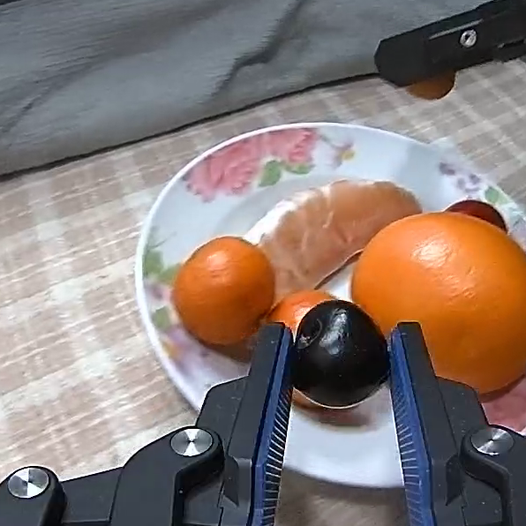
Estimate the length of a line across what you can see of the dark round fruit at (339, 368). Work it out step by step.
Real size ≈ 2.6 cm
Edges: (339, 299), (339, 409)
Size in the image = 409 − 299 = 110 px
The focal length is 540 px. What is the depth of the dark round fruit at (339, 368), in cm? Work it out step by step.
Distance = focal length × real size ÷ size in the image = 540 × 2.6 ÷ 110 = 12.8 cm
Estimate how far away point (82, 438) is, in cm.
16.6
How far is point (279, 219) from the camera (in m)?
0.22
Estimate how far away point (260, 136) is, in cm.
25.6
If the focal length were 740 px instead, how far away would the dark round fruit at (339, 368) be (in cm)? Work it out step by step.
Distance = focal length × real size ÷ size in the image = 740 × 2.6 ÷ 110 = 17.5 cm
